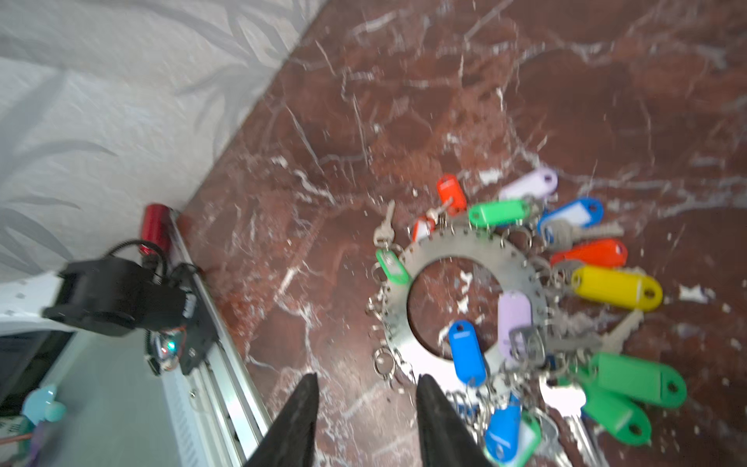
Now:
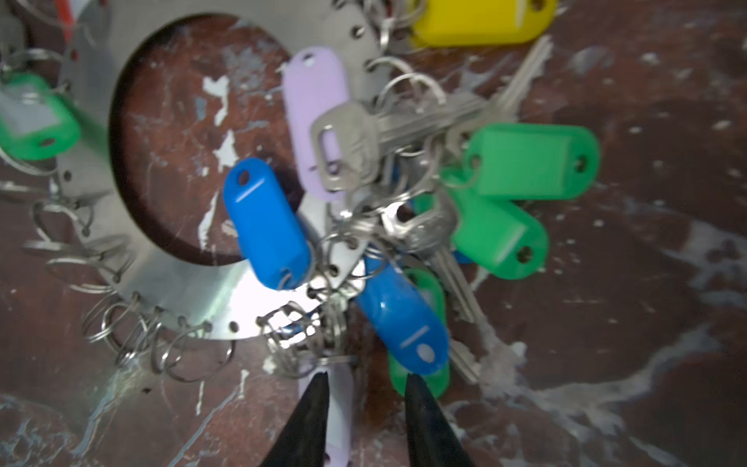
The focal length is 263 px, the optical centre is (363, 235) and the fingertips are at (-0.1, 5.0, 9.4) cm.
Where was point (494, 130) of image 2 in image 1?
[606, 356]
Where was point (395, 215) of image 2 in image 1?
[546, 382]
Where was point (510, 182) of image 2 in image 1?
[619, 385]
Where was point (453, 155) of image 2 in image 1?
[581, 361]
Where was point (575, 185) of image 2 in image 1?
[669, 399]
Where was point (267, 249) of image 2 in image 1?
[464, 364]
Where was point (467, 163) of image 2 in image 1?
[590, 368]
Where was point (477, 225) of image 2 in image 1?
[598, 402]
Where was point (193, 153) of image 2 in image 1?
[447, 300]
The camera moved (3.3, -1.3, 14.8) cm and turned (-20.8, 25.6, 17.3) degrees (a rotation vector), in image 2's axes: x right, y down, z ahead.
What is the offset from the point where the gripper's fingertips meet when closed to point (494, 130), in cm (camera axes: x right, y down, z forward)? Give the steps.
Match in image 1: (606, 356)
Lens distortion: small, but non-square pixels can throw off triangulation
Depth ≈ 8.1 cm
Right of the camera ≈ 4.0 cm
Down from the camera ≈ -3.0 cm
Offset = (right, down, depth) − fingertips = (4.0, -3.0, 8.1) − (-0.1, 5.0, 9.4) = (4.1, -8.0, -1.3) cm
Between the fingers? no
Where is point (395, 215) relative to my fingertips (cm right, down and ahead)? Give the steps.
Match in image 1: (546, 382)
Lens distortion: small, but non-square pixels can throw off triangulation
Depth ≈ 9.2 cm
Right of the camera = (x − centre x) × depth ÷ focal length = (395 − 363) × 9.2 ÷ 263 = 1.1 cm
Down from the camera = (y − centre y) × depth ÷ focal length = (215 − 235) × 9.2 ÷ 263 = -0.7 cm
Offset = (right, down, depth) − fingertips = (1.1, -0.7, 9.2) − (-0.1, 5.0, 9.4) = (1.2, -5.7, -0.2) cm
Between the fingers? no
